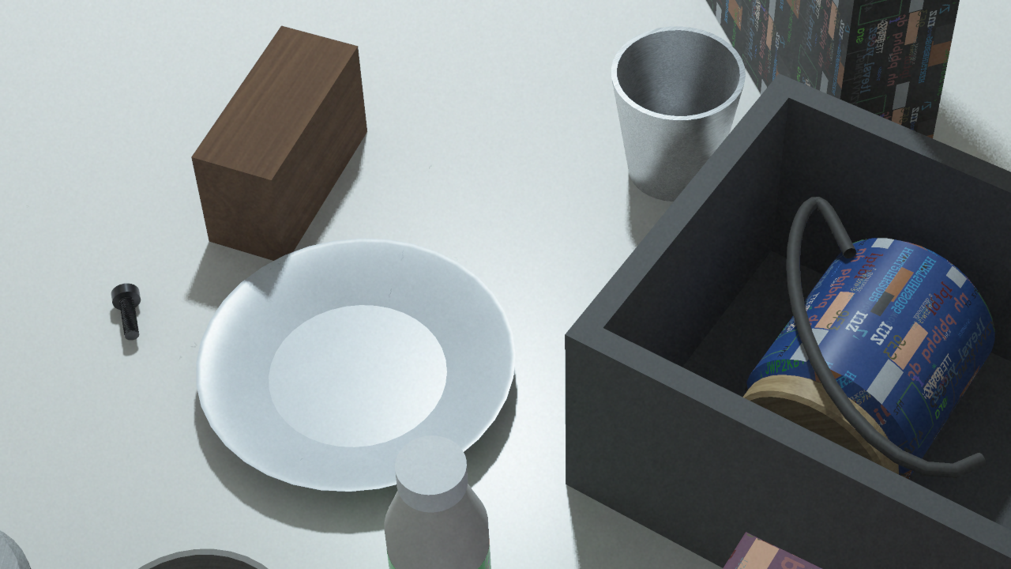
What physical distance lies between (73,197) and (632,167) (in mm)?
316

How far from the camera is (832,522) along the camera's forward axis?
0.898 meters

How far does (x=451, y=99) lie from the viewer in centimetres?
118.9

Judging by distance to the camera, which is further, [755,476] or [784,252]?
[784,252]

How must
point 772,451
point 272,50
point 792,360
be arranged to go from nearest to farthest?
point 772,451 < point 792,360 < point 272,50

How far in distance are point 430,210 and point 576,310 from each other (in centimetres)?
10.8

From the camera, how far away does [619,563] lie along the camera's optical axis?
98.3 cm

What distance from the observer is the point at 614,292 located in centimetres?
93.6

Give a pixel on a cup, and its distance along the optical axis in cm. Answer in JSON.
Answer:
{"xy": [674, 88], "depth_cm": 113.9}

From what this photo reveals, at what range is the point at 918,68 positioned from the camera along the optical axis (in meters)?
1.066

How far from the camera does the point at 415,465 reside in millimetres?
846

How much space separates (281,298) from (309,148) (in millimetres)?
83

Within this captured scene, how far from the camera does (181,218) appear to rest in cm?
113.4

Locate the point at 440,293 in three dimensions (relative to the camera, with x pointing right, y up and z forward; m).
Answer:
(-0.035, -0.005, 1.079)

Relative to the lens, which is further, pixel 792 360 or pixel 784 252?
pixel 784 252

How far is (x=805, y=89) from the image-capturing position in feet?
3.339

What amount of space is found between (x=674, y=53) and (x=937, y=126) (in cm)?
16.4

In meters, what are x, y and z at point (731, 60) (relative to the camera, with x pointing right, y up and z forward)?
(0.123, 0.122, 1.103)
